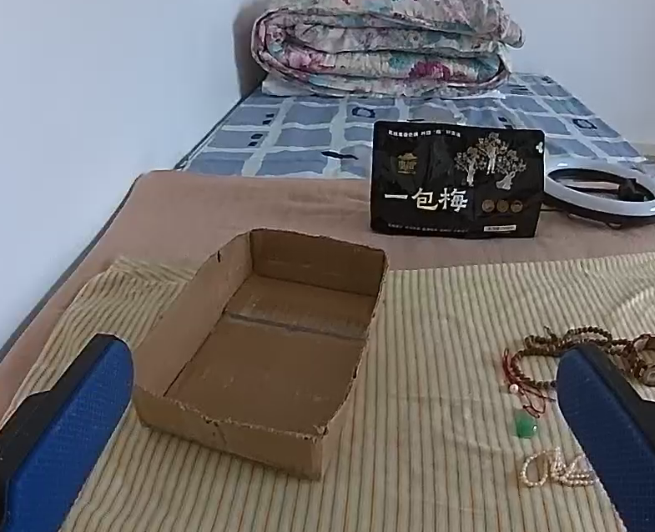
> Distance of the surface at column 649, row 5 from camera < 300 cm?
yes
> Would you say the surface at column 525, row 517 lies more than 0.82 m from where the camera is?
no
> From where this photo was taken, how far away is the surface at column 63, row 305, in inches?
21.6 in
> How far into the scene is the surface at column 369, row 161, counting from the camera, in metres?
0.944 m
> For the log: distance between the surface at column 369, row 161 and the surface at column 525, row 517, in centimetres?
72.5 cm
